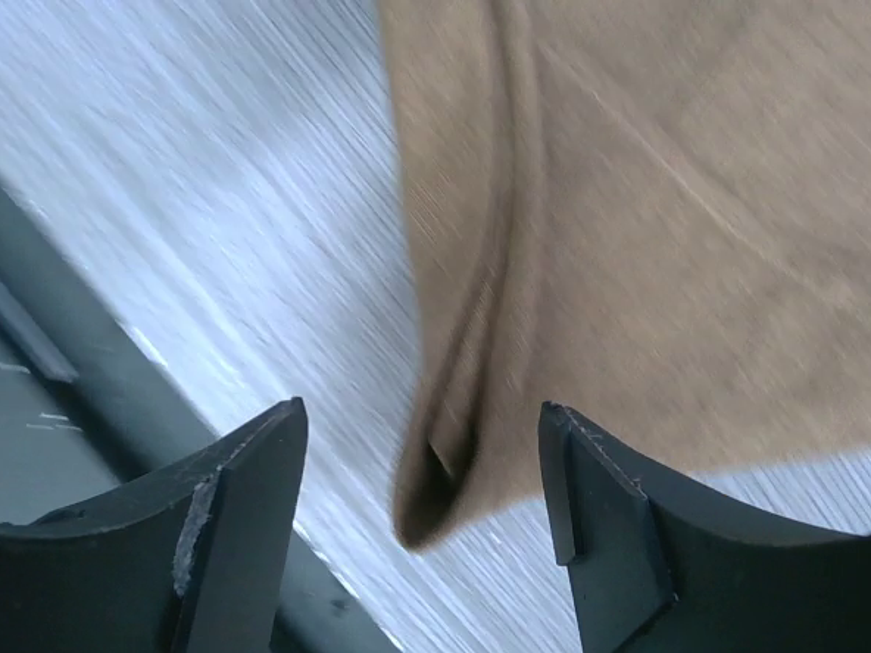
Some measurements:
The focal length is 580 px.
Along the tool axis, the tan-brown napkin @ column 653, row 187 sits beyond the tool tip by 87 millimetres.
Measured left/right from the fingertips, the tan-brown napkin @ column 653, row 187 sits 77 millimetres to the right.
